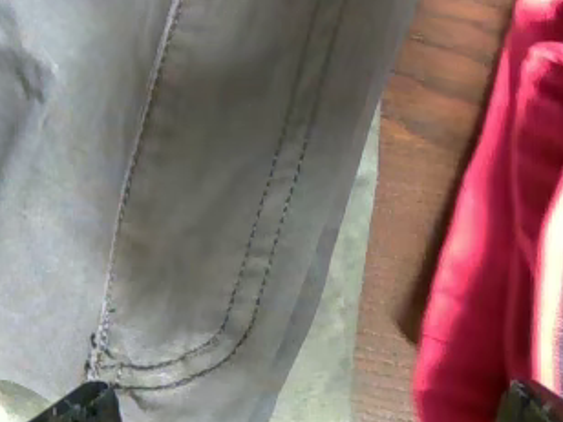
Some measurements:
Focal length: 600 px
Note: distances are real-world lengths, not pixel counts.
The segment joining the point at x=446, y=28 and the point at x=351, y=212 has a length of 8.2 cm.
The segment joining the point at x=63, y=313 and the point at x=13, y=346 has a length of 1.9 cm.
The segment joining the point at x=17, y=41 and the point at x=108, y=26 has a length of 3.0 cm.
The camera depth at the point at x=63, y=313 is 17.0 cm.
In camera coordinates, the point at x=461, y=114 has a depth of 22.9 cm.
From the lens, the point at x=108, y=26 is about 18.2 cm away.
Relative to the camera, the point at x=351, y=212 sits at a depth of 21.8 cm.
